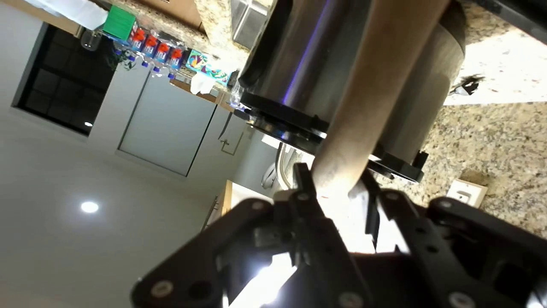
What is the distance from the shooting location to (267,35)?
355 millimetres

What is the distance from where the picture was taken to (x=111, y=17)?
1372 mm

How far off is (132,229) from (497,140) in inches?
201.45

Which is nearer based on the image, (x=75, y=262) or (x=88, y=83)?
(x=75, y=262)

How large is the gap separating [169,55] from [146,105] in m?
3.668

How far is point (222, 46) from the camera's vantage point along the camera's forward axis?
118.1cm

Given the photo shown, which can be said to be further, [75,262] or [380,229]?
[75,262]

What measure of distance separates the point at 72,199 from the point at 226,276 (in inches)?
213.51

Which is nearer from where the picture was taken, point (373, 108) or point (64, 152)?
point (373, 108)

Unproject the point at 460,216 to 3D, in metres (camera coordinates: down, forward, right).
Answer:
(0.022, 0.113, 0.067)

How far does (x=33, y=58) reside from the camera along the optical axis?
4.534 metres

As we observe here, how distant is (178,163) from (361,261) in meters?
5.410

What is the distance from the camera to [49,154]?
4682mm

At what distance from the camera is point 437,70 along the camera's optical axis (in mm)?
327

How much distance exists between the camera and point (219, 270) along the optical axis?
0.302 ft

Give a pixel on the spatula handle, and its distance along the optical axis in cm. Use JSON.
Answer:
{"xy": [376, 99], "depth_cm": 13.9}

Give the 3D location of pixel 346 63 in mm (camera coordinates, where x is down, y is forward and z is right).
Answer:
(-90, 311, 70)

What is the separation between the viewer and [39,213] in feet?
14.327
